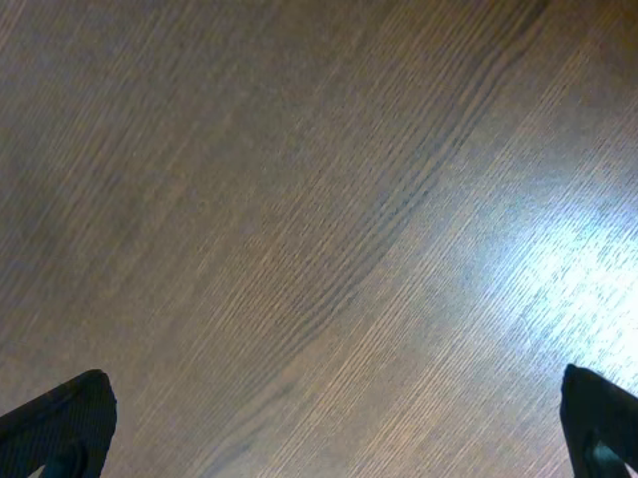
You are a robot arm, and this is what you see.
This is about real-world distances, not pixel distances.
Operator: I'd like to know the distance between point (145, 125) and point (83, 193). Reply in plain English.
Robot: The straight-line distance between point (145, 125) and point (83, 193) is 6.1 cm.
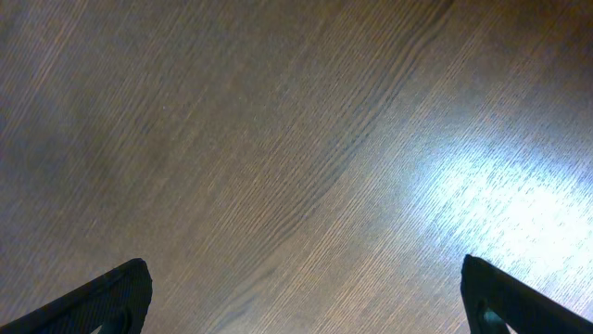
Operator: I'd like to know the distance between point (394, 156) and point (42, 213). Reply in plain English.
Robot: The straight-line distance between point (394, 156) and point (42, 213) is 34.1 cm.
